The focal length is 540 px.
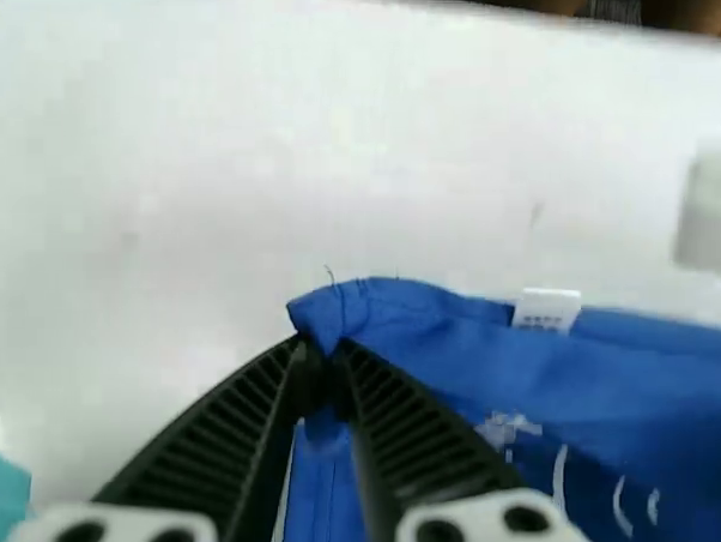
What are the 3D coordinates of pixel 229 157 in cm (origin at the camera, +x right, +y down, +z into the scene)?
(-6.9, -5.9, 28.3)

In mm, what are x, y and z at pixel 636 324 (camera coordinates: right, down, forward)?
(121, 23, 240)

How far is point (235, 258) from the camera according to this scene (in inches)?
10.48

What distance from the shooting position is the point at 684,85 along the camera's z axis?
292mm

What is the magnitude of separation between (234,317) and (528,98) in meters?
0.192

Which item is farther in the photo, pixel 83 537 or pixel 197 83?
pixel 197 83

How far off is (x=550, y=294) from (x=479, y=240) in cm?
4.5

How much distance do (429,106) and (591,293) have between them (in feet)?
0.417

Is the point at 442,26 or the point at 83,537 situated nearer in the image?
the point at 83,537

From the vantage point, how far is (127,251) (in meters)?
0.270

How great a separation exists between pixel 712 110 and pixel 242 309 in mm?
263

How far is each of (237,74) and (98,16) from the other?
9.4cm

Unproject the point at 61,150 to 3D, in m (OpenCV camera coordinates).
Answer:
(-0.160, -0.065, 0.289)

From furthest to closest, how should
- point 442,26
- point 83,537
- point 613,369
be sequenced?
point 442,26 → point 613,369 → point 83,537

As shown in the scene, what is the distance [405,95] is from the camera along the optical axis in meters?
0.295

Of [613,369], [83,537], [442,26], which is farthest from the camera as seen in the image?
[442,26]

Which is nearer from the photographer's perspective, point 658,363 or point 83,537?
point 83,537

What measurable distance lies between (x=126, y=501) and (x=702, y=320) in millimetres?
260

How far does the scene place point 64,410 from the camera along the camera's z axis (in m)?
0.248

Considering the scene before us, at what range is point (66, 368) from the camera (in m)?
0.253

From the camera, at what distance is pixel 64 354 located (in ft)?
0.836

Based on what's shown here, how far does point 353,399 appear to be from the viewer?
0.354 feet

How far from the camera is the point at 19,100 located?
300 millimetres
